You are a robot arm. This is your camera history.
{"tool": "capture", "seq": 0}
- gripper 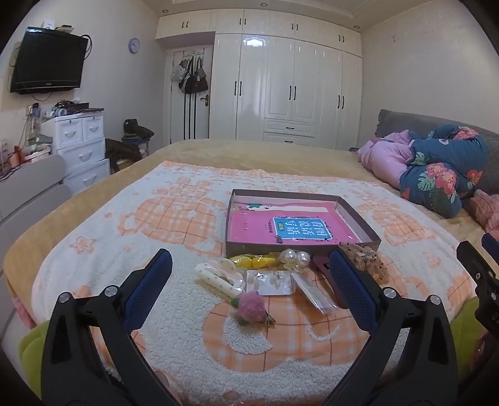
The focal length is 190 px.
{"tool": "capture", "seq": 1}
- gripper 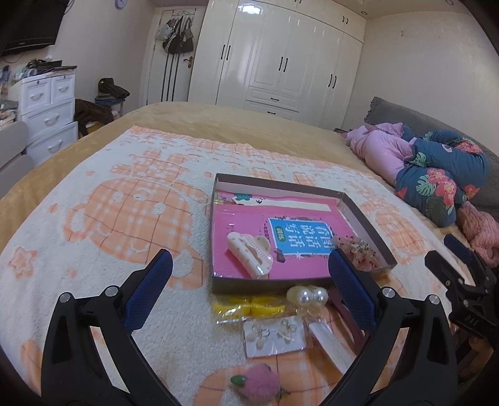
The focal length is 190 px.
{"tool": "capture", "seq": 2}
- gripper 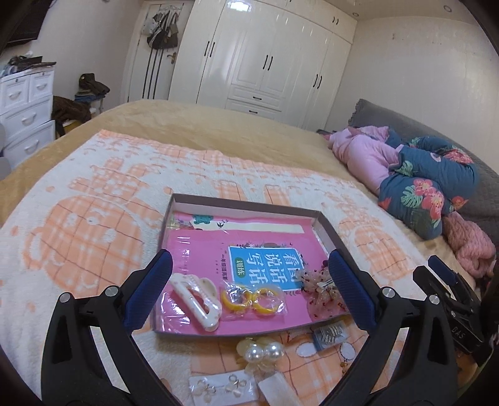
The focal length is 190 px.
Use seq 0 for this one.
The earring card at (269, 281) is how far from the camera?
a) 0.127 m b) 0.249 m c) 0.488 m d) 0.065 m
b
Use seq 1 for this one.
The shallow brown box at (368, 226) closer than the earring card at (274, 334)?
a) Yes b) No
b
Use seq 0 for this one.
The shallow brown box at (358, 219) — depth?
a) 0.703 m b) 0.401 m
b
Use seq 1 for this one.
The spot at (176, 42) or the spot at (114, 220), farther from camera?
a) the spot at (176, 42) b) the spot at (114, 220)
a
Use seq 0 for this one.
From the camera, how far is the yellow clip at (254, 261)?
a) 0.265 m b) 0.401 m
a
